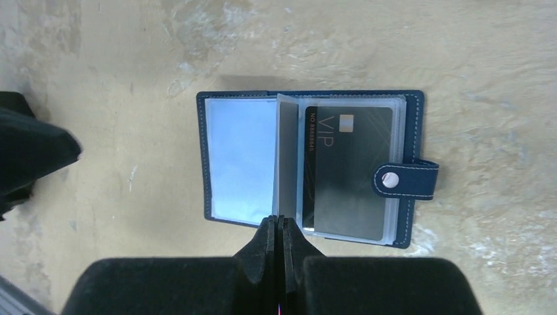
Compute the depth of the dark credit card at pixel 351,170 in camera coordinates.
[1] 373 millimetres
[2] 185 millimetres
=> 2
I'd like the distance from the camera to the point at 332,122.
[1] 92 millimetres
[2] 185 millimetres
[3] 46 millimetres
=> 2
The point at 270,64 is how far from the camera?
[1] 48 millimetres
[2] 102 millimetres
[3] 218 millimetres
=> 3
Check whether the point at 194,67 lies at a greater depth than the navy card holder at pixel 410,131.
[1] No
[2] Yes
=> 2
